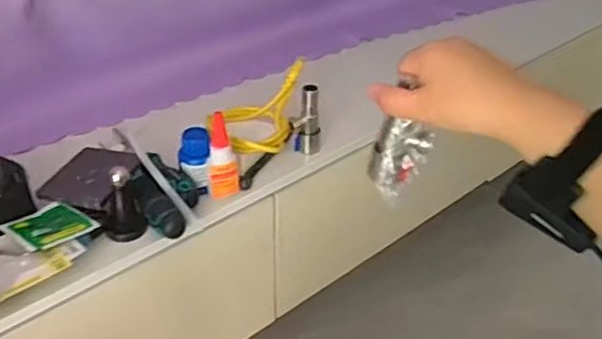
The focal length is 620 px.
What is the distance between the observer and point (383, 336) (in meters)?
1.107

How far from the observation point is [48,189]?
0.660 metres

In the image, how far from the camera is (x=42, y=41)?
0.700 metres

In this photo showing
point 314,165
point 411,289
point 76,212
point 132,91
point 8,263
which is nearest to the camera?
point 8,263

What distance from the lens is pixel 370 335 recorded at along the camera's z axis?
1.110m

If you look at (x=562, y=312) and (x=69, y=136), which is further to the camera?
(x=562, y=312)

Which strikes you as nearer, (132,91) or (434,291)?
(132,91)

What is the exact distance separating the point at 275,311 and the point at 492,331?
440 millimetres

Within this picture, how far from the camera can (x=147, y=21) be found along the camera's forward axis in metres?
0.781

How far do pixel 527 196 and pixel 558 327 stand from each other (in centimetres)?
65.6

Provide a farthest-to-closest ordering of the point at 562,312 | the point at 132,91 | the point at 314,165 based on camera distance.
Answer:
the point at 562,312, the point at 132,91, the point at 314,165

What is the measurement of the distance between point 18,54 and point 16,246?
236mm

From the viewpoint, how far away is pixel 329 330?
110.2 cm

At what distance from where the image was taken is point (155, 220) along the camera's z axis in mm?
620

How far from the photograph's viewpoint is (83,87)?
764 millimetres

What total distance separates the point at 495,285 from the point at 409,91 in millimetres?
695

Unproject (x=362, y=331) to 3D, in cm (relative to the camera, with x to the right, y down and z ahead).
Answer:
(11.0, 29.0, 110.9)

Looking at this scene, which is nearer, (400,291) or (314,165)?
(314,165)

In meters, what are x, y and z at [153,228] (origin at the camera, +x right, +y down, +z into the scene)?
(-0.149, 0.059, 0.626)

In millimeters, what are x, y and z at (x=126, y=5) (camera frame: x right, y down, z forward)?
(-210, -198, 751)

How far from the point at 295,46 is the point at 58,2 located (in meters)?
0.387

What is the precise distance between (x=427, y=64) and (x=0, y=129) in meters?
0.523

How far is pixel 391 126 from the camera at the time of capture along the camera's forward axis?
0.493 m
